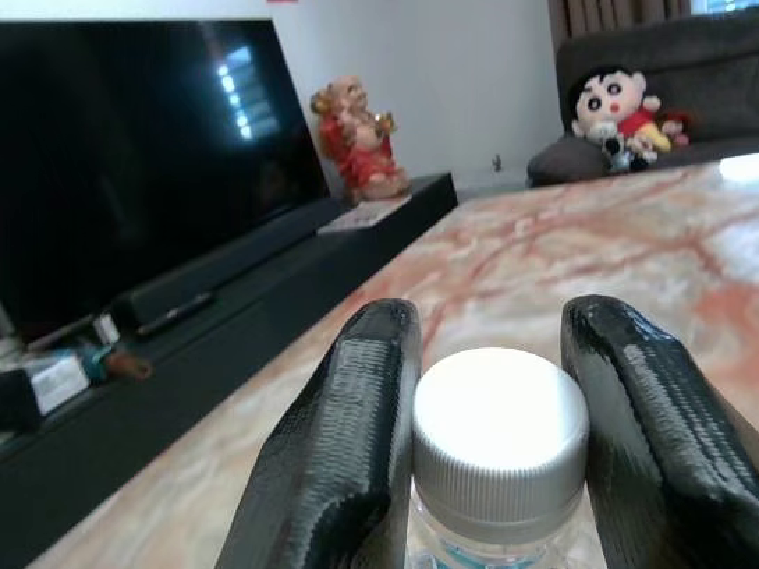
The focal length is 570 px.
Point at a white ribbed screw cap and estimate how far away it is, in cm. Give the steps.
Pixel: (499, 426)
Endpoints: (501, 349), (501, 543)
Apparent size = 543 − 349 = 194 px
Real size ≈ 3.0 cm
Distance from the camera = focal length × real size ÷ apparent size = 570 × 3.0 ÷ 194 = 8.8 cm
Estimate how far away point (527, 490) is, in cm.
7.6
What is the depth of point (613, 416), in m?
0.074
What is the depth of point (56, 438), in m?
0.869
